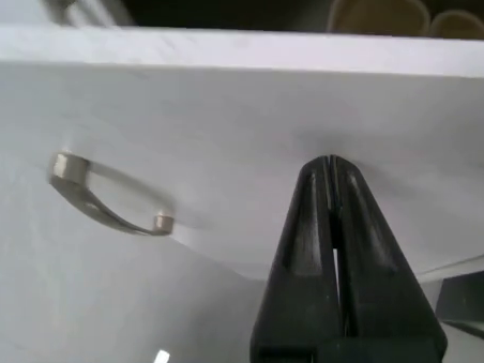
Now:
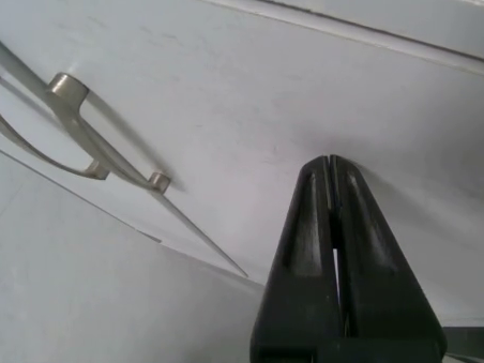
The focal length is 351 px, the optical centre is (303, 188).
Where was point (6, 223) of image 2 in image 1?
[26, 180]
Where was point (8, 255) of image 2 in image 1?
[28, 211]
